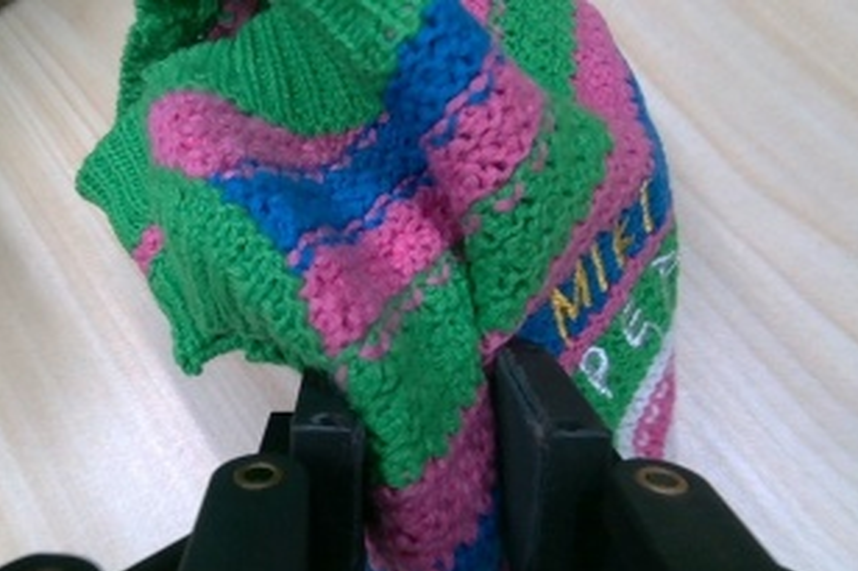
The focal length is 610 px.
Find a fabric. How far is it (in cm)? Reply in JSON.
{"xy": [374, 174], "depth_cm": 8.8}
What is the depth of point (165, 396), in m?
0.177
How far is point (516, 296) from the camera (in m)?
0.089
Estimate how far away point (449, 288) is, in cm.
8.6
